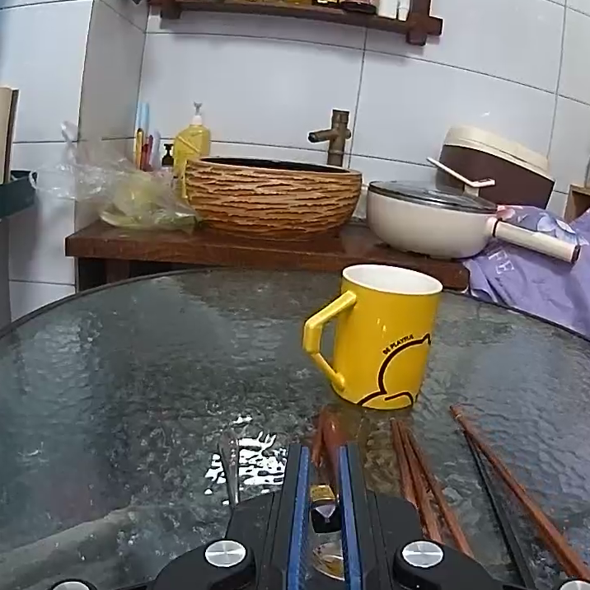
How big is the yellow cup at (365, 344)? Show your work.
True span ~ 12.6 cm
Opposite edges: (352, 402), (383, 265)
Span in pixels = sqrt((383 - 352)**2 + (402 - 265)**2) = 140 px
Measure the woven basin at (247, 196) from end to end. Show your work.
True span ~ 34.6 cm
Opposite edges: (186, 193), (354, 206)
Span in pixels = sqrt((354 - 186)**2 + (206 - 193)**2) = 169 px
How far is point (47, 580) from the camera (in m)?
0.208
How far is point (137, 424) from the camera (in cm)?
35.9
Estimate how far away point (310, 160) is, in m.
1.329
